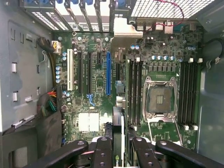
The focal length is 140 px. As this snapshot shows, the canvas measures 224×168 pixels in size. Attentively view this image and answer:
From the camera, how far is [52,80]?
0.298 meters

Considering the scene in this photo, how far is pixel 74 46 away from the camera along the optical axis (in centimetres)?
29.6

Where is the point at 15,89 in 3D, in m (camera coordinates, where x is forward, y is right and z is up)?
(0.183, -0.129, -0.005)

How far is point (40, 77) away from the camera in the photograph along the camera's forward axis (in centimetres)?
25.0

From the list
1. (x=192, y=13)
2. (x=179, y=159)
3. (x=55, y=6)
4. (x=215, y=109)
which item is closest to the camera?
(x=179, y=159)

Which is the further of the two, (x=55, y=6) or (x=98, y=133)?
(x=98, y=133)

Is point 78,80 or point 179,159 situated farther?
point 78,80

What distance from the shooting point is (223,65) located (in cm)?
25.1

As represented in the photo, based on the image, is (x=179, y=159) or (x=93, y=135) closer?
(x=179, y=159)

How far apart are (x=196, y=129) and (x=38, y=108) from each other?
1.056ft

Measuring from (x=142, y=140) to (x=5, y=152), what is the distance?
16.4 centimetres

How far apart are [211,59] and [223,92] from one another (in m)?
0.071

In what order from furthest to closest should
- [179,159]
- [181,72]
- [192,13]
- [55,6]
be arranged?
[181,72] > [192,13] > [55,6] > [179,159]

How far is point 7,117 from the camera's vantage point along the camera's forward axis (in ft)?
0.552

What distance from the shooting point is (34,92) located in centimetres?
23.1

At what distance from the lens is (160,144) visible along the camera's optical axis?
95 millimetres

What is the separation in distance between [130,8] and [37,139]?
24.4 centimetres

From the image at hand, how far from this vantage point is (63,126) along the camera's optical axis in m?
0.305

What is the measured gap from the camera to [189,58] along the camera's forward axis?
0.944 feet

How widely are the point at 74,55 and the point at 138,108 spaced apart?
0.594ft

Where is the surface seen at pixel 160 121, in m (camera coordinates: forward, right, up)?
(0.307, 0.110, -0.080)

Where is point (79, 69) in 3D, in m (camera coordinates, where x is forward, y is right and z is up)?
(0.297, -0.069, 0.035)

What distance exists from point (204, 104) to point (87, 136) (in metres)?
0.266
